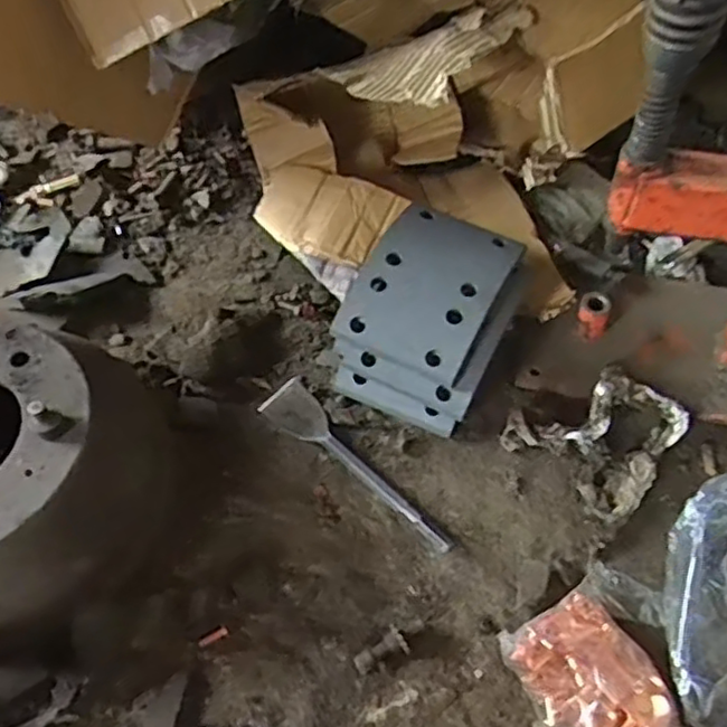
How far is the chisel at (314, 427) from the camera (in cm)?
71.2
